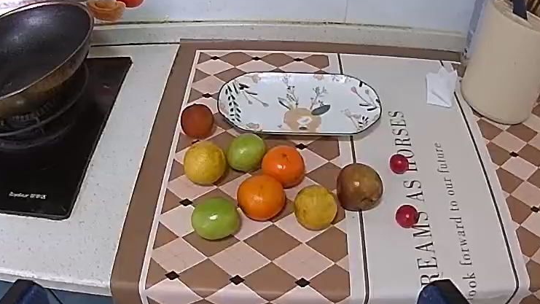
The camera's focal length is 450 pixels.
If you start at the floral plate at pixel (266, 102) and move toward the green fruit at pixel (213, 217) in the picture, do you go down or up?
down
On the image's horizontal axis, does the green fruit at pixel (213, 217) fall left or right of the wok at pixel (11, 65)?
right
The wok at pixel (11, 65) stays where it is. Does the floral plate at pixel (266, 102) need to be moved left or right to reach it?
left
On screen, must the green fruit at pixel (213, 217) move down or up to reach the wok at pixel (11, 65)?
up
